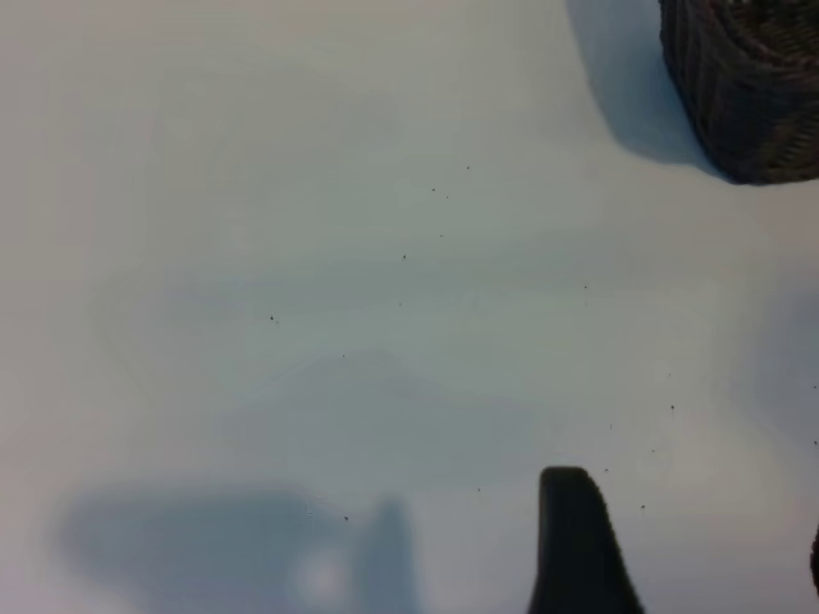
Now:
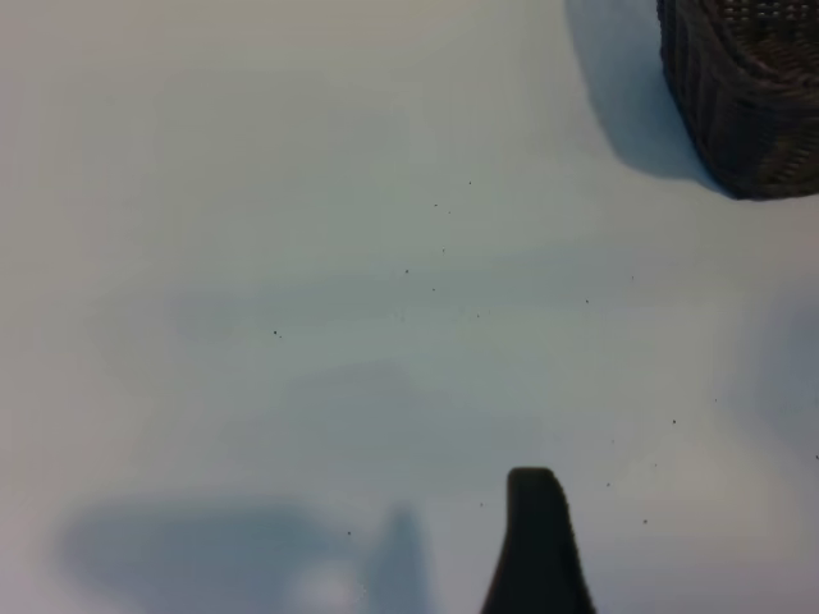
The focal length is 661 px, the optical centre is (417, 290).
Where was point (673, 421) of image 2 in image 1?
[673, 408]
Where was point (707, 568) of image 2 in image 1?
[706, 554]
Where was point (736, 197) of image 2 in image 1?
[736, 182]
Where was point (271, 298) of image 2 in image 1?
[268, 286]
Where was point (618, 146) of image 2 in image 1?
[617, 131]
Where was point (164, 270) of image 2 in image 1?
[159, 258]
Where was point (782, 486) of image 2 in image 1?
[782, 472]
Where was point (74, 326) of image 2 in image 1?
[69, 315]
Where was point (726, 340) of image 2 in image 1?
[725, 327]
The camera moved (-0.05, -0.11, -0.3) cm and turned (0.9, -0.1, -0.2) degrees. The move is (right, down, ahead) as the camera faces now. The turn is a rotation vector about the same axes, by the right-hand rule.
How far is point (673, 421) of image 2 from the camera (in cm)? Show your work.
Same point in image 1: (673, 408)
Lens distortion: small
With the camera's turn undone = (673, 408) rotated by (-0.9, 0.1, 0.2) degrees = (675, 420)
Parallax in x = 675 - 673 = 2 px, too small to triangulate
Depth by eye: about 31.2 cm
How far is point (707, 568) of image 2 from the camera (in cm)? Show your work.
Same point in image 1: (706, 554)
Lens distortion: small
With the camera's turn undone = (706, 554) rotated by (-0.9, 0.1, 0.2) degrees = (708, 567)
Parallax in x = 708 - 707 = 1 px, too small to triangulate
Depth by eye: about 27.9 cm
